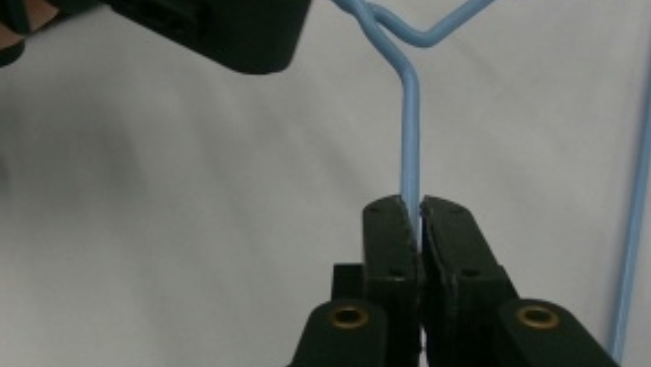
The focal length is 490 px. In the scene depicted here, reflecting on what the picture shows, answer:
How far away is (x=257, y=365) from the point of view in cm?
16.7

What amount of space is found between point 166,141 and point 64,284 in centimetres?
7.3

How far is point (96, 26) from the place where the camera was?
0.29m

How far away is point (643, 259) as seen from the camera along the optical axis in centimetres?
15.3

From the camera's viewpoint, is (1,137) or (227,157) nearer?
(227,157)

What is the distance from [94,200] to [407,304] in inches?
7.39

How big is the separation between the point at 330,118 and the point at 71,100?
139 millimetres

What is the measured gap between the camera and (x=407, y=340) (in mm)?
75

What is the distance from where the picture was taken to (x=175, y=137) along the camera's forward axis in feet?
0.77

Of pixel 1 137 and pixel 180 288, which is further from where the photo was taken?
pixel 1 137

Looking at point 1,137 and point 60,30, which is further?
point 60,30

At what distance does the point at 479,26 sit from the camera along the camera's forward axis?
22.5 cm

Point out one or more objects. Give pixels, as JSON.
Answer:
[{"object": "blue wire hanger", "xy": [411, 130]}]

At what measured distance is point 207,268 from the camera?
0.629 feet

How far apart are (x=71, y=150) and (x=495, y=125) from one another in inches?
7.66

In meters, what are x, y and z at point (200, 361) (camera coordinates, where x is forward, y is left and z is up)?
(0.172, 0.043, -0.062)

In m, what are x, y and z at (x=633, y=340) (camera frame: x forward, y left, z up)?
(0.141, -0.095, -0.048)

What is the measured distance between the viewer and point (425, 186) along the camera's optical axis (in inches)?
7.41
